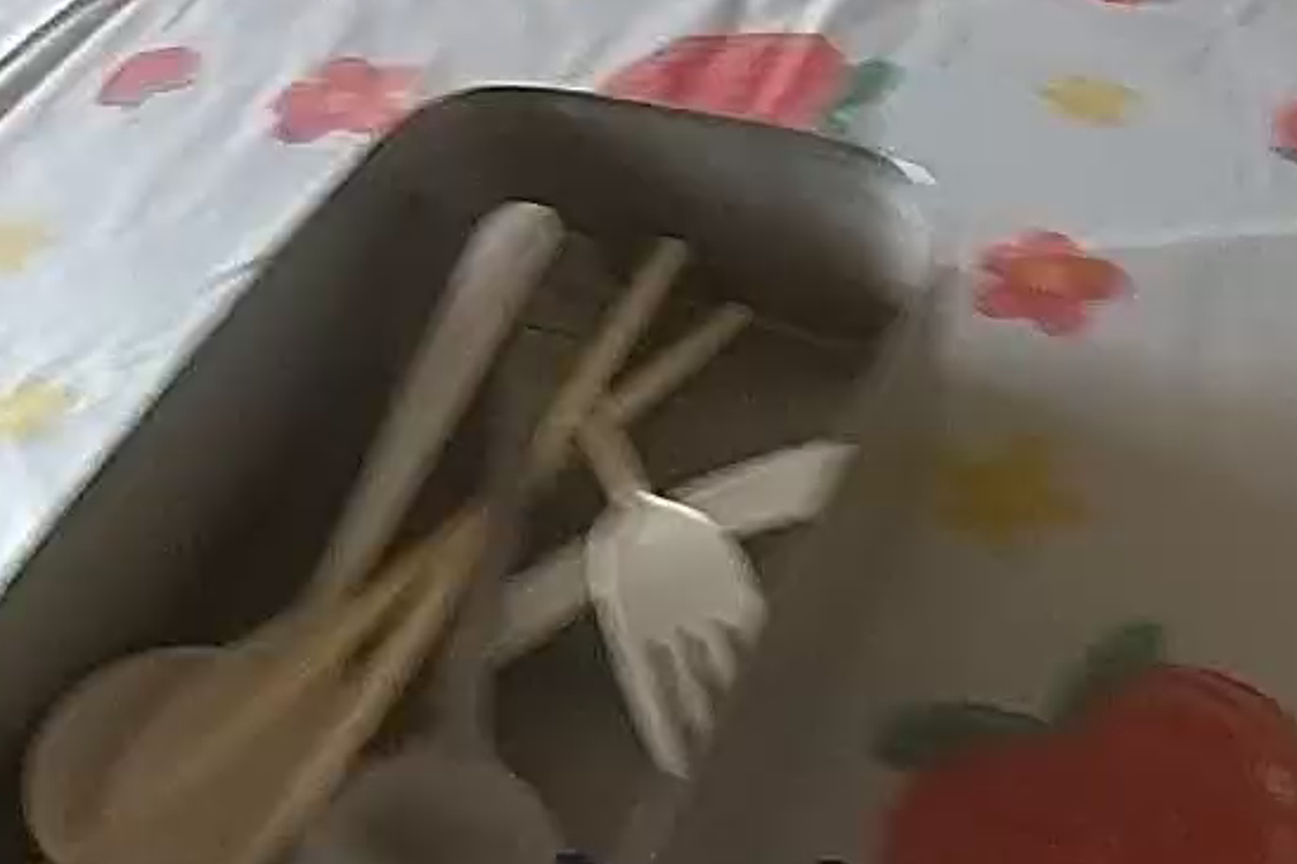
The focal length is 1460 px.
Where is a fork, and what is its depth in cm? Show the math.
Pixel: (675, 592)
Endpoints: (595, 610), (746, 560)
Span in the image = √((746 − 595)² + (610 − 560)²) = 159 px
Real span ≈ 2.7 cm
Depth = focal length × real span / span in the image = 1460 × 2.7 / 159 = 24.8 cm
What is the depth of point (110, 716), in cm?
23.9
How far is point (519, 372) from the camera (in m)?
0.277
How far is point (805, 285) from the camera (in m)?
0.304
